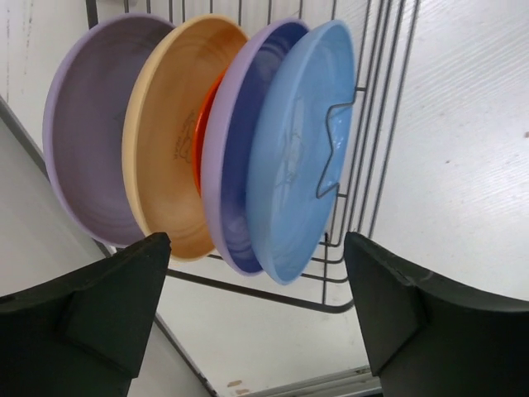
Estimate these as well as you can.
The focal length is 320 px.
To place the light blue plate @ <302, 149> at the tan-yellow plate @ <165, 141>, the robot would have to move it horizontally to the left in the image.
toward the light blue plate @ <302, 149>, the camera-relative depth direction for the lavender plate @ <225, 174>: farther
Relative to the tan-yellow plate @ <165, 141>, the lavender plate @ <225, 174> is, in the camera's directions, 50 mm to the right, 29 mm down and 55 mm back.
